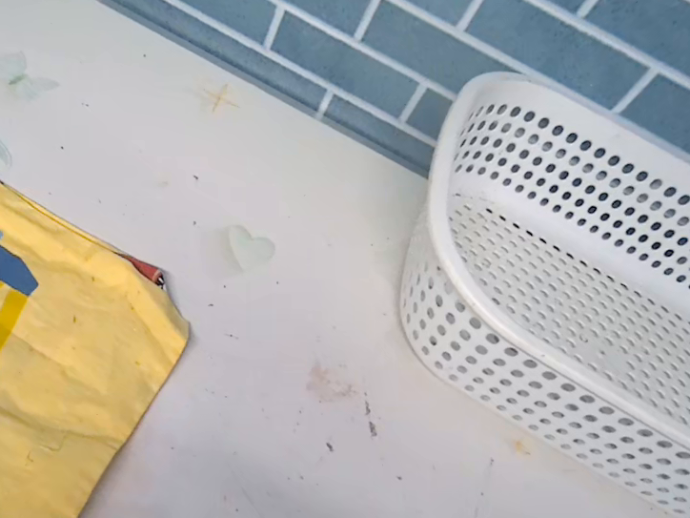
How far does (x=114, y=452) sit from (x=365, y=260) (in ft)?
0.759

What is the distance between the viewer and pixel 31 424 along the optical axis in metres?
0.299

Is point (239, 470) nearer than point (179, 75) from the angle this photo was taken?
Yes

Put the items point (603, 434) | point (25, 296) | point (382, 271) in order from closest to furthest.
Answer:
point (25, 296)
point (603, 434)
point (382, 271)

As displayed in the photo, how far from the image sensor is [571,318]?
0.536 m

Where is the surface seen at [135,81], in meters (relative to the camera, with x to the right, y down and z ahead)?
(-0.165, -0.129, 0.492)

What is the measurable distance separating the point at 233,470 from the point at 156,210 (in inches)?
6.96

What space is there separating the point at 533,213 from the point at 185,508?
0.380m

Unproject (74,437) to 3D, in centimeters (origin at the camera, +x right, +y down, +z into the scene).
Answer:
(-14.0, 8.7, 30.7)

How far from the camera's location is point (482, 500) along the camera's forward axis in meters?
0.410

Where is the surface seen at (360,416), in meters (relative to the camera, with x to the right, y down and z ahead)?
(0.007, 0.091, 0.403)

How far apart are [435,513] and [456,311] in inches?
4.34

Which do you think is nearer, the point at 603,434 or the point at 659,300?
the point at 603,434

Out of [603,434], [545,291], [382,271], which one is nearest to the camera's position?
[603,434]

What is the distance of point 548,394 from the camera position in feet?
1.332

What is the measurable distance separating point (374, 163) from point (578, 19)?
0.160m

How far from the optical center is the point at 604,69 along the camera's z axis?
0.518 meters

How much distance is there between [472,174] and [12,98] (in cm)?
36.1

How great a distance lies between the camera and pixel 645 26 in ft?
1.618

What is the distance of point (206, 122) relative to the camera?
49.7 centimetres

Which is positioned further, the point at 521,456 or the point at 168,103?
the point at 168,103

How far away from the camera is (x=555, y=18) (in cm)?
50.4

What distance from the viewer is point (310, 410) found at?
38.9 cm
